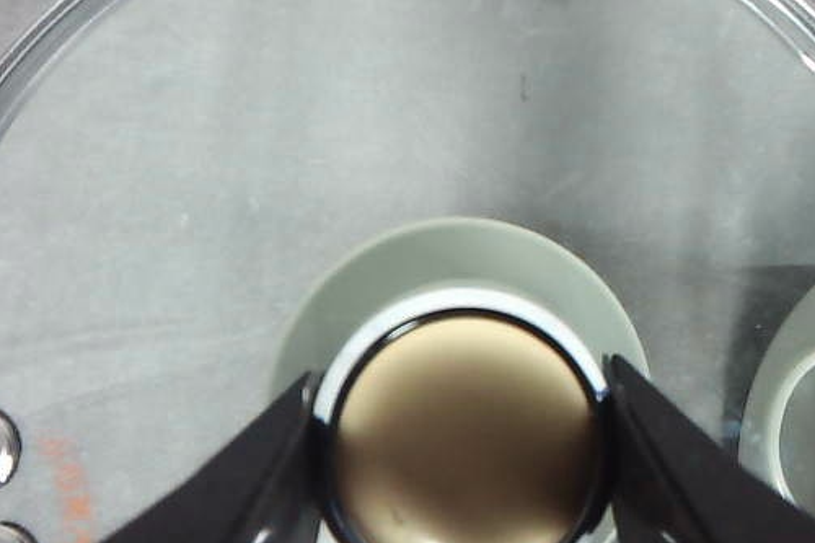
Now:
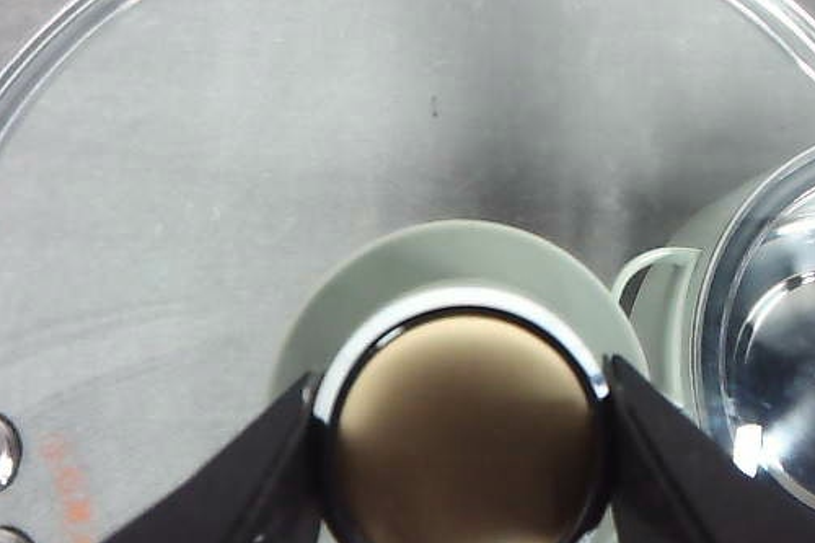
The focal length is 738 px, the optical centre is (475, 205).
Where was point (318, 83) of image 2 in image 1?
[382, 50]
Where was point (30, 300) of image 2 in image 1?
[29, 297]
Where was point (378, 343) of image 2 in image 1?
moved
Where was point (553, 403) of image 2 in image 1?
moved
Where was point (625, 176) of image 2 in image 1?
[749, 196]
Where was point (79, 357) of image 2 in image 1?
[86, 370]
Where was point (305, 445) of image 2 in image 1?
on the gripper
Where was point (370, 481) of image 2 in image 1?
moved
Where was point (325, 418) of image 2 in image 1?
on the gripper
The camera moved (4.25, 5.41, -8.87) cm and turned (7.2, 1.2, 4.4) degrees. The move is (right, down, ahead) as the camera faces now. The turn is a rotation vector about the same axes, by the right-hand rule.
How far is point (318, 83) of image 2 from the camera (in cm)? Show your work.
In image 1: (382, 50)
Lens distortion: small
Without the rotation = (382, 50) rotated by (-7.2, -1.2, -4.4) degrees = (360, 152)
Parallax in y = 152 − 83 = 69 px
Pixels from centre = 152 − 205 = -53 px
Depth = (focal length × move down − pixels from centre × move ahead) / parallax = (738 × 5.41 − (-53) × (-8.87)) / 69 = (3992.58 − 470.11) / 69 = 3522.47 / 69 = 51.1 cm
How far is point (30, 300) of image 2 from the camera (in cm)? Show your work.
In image 1: (29, 297)
Lens distortion: small
Without the rotation = (29, 297) rotated by (-7.2, -1.2, -4.4) degrees = (7, 431)
Parallax in y = 431 − 300 = 131 px
Pixels from centre = 431 − 205 = 226 px
Depth = (focal length × move down − pixels from centre × move ahead) / parallax = (738 × 5.41 − 226 × (-8.87)) / 131 = (3992.58 − (-2004.62)) / 131 = 5997.2 / 131 = 45.8 cm
